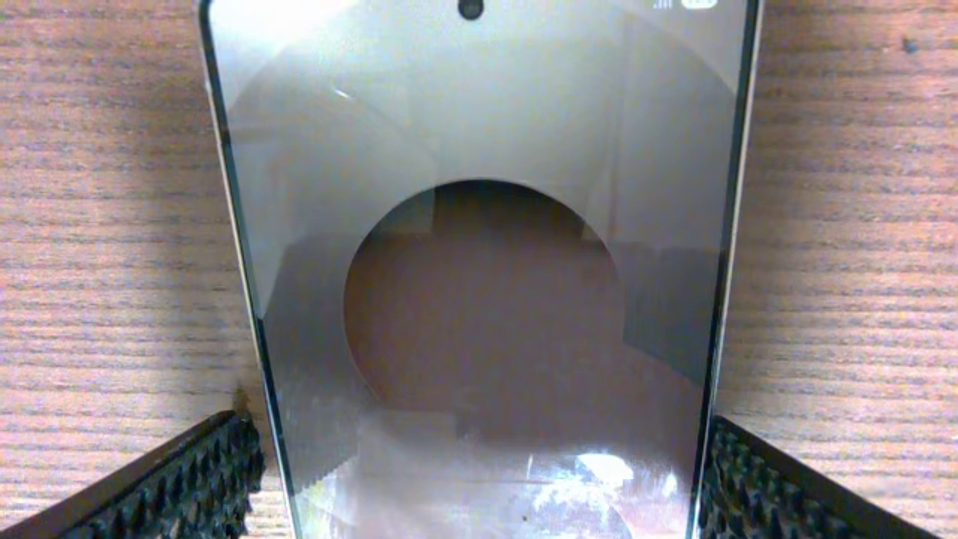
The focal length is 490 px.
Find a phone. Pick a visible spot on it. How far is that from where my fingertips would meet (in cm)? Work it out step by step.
Where the fingertips would meet: pixel (478, 442), depth ≈ 9.5 cm
Phone: pixel (484, 147), depth ≈ 7.0 cm
Forward = object depth - fingertip depth = 7.0 - 9.5 = -2.5 cm
Right of the fingertips ≈ 0.1 cm
Down from the fingertips ≈ -5.1 cm
Total distance = √(forward² + right² + down²) = √((-2.5)² + 0.1² + (-5.1)²) = 5.7 cm
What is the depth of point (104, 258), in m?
0.087
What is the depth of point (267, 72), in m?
0.068
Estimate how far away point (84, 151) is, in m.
0.082
